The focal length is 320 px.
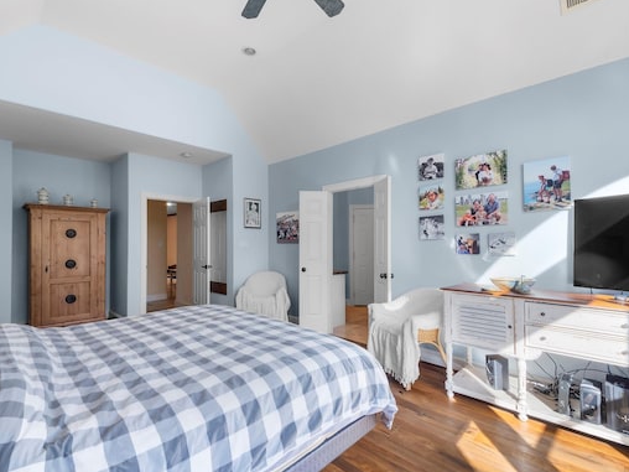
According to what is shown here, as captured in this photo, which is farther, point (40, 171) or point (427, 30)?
point (40, 171)

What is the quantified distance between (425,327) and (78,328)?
2698 mm

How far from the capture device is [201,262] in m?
5.15

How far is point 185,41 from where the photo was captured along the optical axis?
339 centimetres

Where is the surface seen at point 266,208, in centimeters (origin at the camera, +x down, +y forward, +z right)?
(-46, 544, -85)

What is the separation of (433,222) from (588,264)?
1.32 m

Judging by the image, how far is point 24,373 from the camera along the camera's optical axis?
1.10 m

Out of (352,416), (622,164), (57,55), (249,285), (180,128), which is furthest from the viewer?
(249,285)

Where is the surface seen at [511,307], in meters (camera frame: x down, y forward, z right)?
(0.53, 2.45, 1.44)

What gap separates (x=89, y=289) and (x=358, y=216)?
193 inches

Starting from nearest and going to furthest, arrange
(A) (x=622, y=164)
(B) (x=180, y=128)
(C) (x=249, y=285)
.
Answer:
(A) (x=622, y=164)
(B) (x=180, y=128)
(C) (x=249, y=285)

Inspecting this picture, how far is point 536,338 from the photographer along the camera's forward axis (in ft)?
7.67

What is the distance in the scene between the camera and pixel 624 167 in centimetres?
254

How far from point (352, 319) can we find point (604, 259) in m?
3.63

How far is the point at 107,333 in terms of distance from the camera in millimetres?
1907

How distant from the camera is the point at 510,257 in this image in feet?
9.87

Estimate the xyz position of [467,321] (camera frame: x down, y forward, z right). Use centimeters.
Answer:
(69, 266, 122)

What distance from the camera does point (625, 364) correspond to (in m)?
2.03

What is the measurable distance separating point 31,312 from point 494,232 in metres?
5.65

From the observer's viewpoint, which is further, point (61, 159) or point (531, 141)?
point (61, 159)

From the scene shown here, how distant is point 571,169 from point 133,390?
133 inches

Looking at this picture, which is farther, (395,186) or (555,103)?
(395,186)

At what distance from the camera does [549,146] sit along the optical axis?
286 cm
